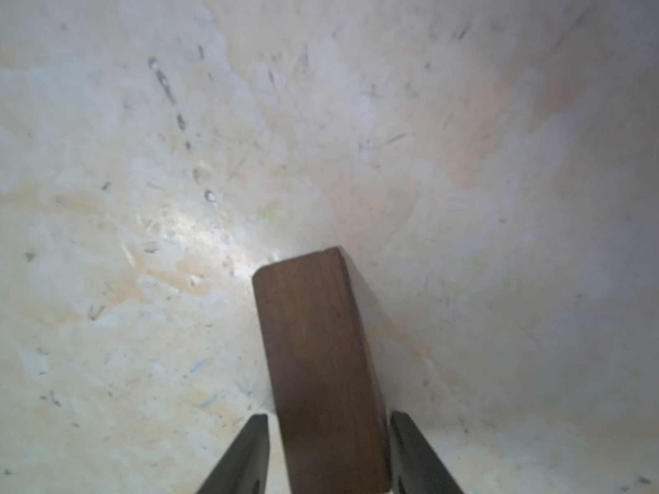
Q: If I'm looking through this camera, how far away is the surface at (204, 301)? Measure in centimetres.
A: 9.3
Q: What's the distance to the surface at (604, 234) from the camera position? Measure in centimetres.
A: 7.3
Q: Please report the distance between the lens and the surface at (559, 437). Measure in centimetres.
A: 8.8
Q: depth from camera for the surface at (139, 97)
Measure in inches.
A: 3.1
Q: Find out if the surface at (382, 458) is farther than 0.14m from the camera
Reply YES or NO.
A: NO
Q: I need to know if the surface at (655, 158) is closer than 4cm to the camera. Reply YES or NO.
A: NO
